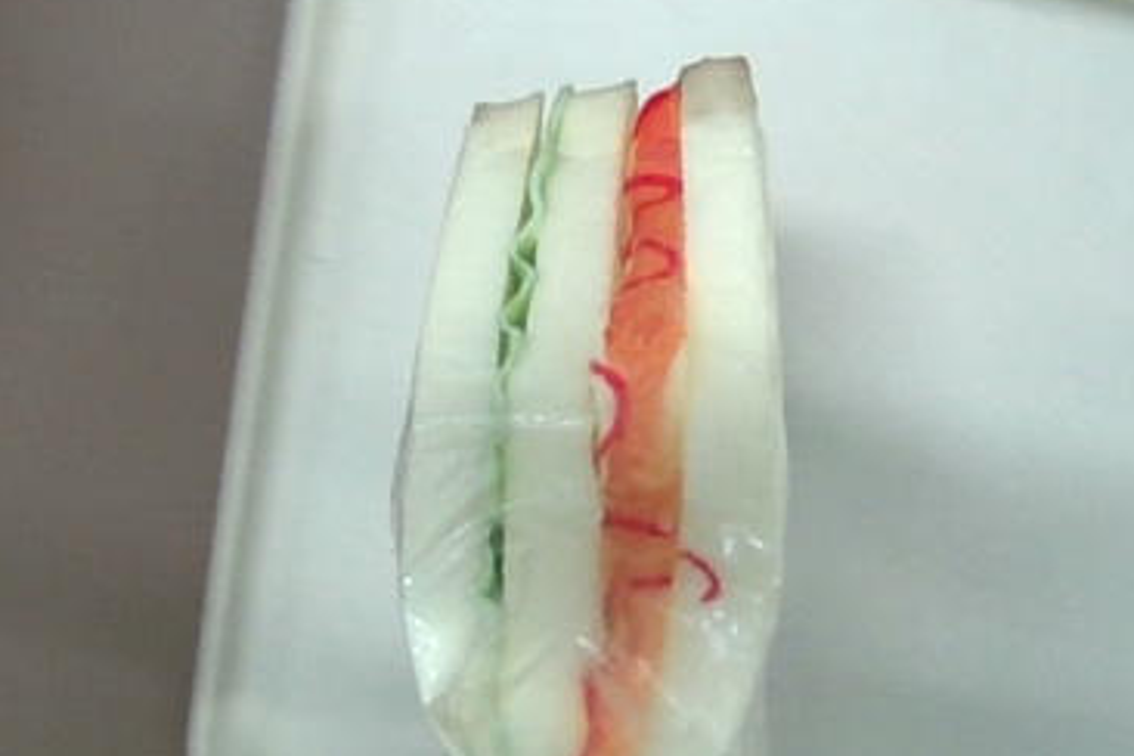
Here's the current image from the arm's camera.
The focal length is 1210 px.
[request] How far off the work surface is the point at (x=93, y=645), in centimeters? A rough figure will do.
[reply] 0
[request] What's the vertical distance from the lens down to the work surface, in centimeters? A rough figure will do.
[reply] 30
